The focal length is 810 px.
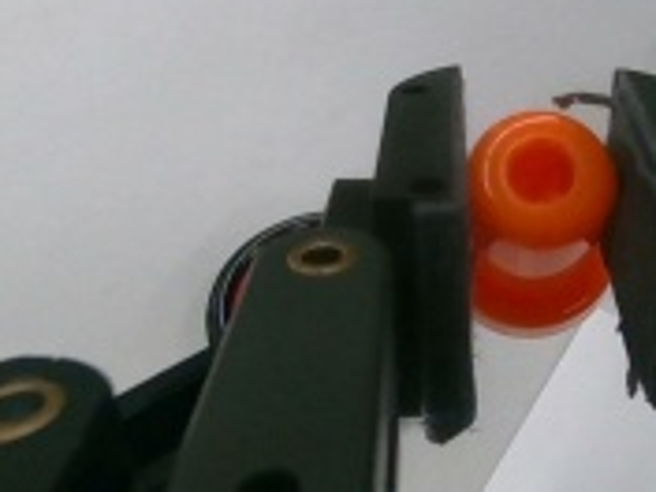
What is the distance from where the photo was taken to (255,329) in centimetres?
6.9

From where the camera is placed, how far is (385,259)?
0.253 feet

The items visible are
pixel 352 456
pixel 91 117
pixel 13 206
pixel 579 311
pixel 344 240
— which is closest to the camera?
pixel 352 456

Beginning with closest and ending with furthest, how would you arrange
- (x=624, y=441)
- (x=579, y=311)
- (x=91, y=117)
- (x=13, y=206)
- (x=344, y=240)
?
1. (x=344, y=240)
2. (x=579, y=311)
3. (x=624, y=441)
4. (x=13, y=206)
5. (x=91, y=117)

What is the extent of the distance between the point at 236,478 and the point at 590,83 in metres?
0.282

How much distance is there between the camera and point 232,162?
11.20 inches

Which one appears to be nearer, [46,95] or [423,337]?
[423,337]

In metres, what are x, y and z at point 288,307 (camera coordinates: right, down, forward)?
(-0.003, 0.005, 0.071)

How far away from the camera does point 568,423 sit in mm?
221

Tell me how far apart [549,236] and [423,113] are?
0.86 inches

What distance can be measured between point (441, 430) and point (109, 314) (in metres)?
0.179

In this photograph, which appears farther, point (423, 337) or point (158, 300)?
point (158, 300)

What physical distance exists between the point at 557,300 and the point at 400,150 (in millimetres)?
32

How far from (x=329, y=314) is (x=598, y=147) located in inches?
1.90

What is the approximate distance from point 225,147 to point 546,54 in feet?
0.432

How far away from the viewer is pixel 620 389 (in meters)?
0.226

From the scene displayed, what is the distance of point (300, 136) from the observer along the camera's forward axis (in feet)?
0.955

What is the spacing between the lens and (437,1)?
0.335 meters

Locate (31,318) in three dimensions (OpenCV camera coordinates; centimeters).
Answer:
(-8.2, 2.0, 25.0)

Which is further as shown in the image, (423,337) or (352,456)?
(423,337)

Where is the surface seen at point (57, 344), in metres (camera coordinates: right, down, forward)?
(-0.073, 0.027, 0.244)

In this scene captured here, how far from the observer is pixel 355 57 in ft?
1.035

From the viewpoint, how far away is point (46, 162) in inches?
11.29
